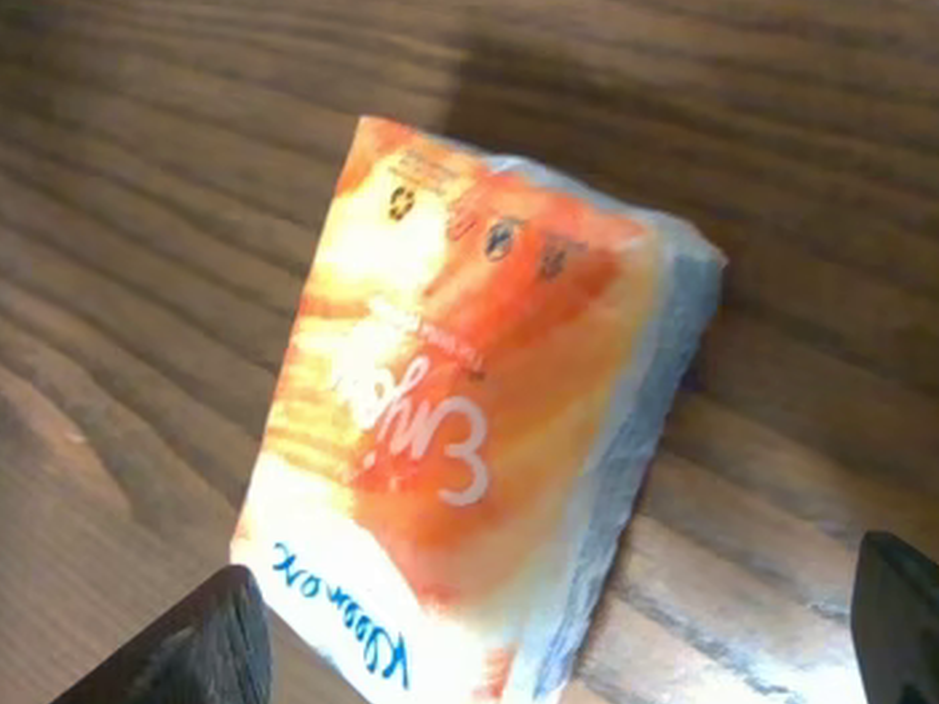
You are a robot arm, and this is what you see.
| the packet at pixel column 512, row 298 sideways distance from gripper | 3 millimetres left |
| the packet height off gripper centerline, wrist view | 29 millimetres up |
